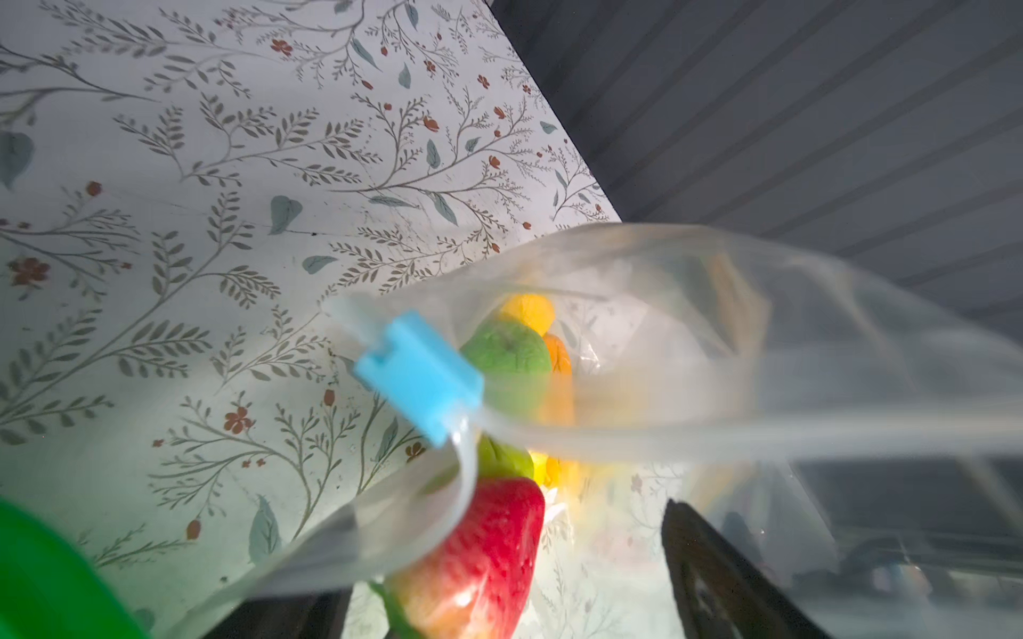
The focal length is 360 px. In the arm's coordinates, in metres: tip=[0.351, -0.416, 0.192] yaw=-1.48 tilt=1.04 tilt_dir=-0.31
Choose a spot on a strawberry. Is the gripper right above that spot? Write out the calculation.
Strawberry: at (481, 553)
Where the gripper would land: (354, 517)
Error right in the image: about 0.013 m
Error up in the image: about -0.009 m
Image right, in the arm's axes = (cos(yaw), sin(yaw)) = (cos(-1.48), sin(-1.48)) = (0.091, -0.996)
Image up, in the arm's axes = (-sin(yaw), cos(yaw)) = (0.996, 0.091)
Move = error right * image right + error up * image up = 0.013 * (0.091, -0.996) + (-0.009) * (0.996, 0.091) = (-0.008, -0.014) m
Goal = tip + move = (0.351, -0.416) + (-0.008, -0.014) = (0.343, -0.430) m
Distance to move = sqrt((-0.008)^2 + (-0.014)^2) = 0.016 m
Lined up (within 0.02 m)? 0.016 < 0.02, so yes
